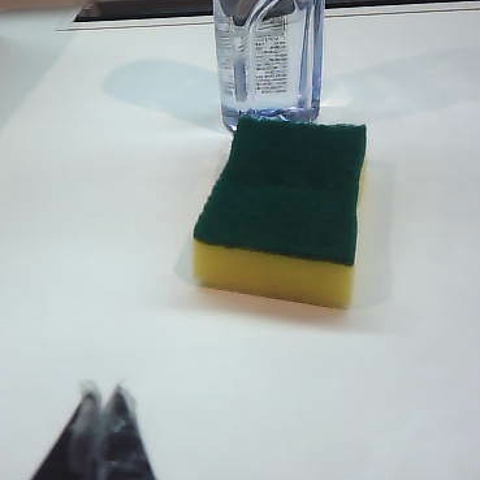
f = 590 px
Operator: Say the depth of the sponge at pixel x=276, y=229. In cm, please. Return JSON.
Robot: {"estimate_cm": 26.0}
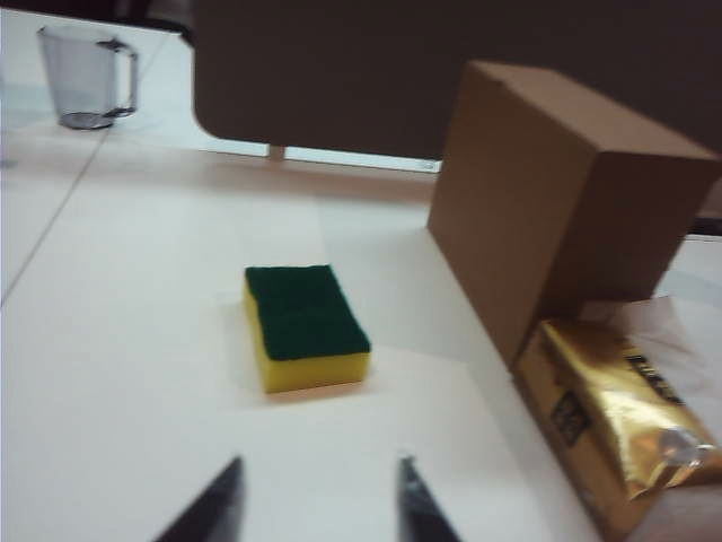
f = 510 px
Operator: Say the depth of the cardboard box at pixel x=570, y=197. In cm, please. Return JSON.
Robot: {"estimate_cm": 32.0}
